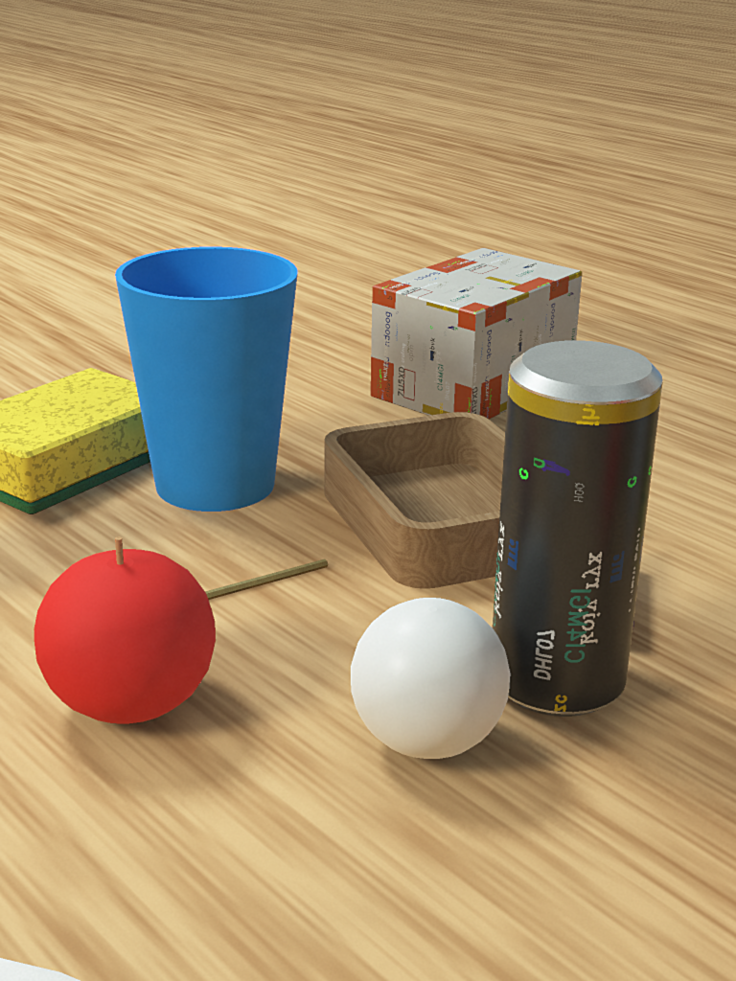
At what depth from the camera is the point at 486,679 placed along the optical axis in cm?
45.3

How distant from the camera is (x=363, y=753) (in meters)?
0.480

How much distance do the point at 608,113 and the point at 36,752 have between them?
133.7cm

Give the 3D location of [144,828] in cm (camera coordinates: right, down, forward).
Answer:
(-7.4, 11.2, 44.2)

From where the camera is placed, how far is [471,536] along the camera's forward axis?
58.3 cm

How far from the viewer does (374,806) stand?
454 mm

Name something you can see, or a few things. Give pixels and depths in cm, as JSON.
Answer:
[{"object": "tray", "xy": [424, 489], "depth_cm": 67.0}, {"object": "sponge", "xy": [68, 439], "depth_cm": 64.9}]

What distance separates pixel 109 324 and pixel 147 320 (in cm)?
30.4

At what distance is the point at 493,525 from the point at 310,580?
85 mm

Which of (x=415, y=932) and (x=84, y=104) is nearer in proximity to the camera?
(x=415, y=932)

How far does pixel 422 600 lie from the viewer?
0.471 m

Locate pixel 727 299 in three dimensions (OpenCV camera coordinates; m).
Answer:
(0.262, -0.139, 0.967)

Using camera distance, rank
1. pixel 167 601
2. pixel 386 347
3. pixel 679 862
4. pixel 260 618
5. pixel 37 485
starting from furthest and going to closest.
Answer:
pixel 386 347 > pixel 37 485 > pixel 260 618 > pixel 167 601 > pixel 679 862

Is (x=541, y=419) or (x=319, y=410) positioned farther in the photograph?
(x=319, y=410)

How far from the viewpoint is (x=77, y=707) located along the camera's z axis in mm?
476

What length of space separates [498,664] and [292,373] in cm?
39.5

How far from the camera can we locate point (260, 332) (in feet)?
1.999

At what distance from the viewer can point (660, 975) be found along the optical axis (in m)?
0.388
